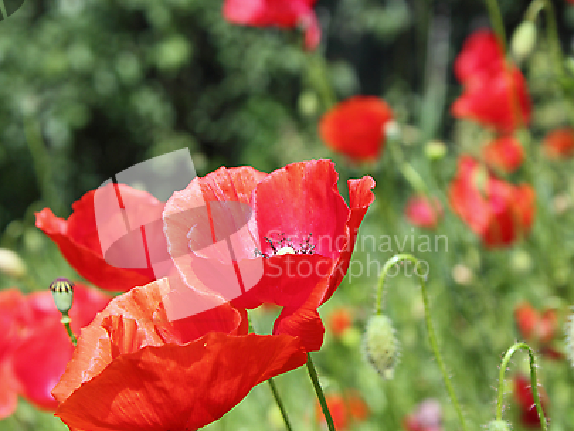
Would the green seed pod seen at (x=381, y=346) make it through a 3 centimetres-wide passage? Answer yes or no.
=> yes
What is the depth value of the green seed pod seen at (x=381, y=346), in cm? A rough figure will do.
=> Approximately 30 centimetres.
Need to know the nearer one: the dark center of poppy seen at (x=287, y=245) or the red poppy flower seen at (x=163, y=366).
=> The red poppy flower.
